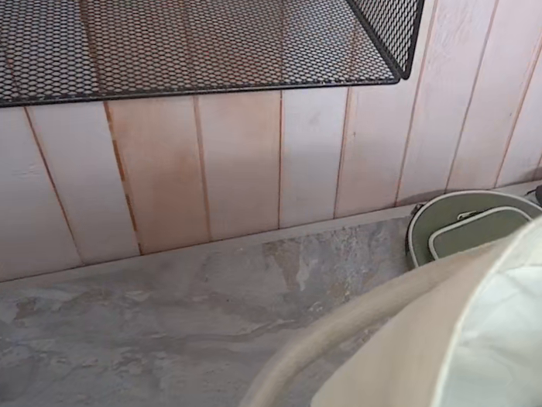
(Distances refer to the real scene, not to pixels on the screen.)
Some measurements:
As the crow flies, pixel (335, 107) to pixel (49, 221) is 26.1 centimeters.
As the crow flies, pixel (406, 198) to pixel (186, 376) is 29.8 centimeters.
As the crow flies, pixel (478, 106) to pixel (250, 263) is 28.2 centimeters.
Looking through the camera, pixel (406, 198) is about 60.1 centimeters away.
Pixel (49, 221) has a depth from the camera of 51.6 centimeters.
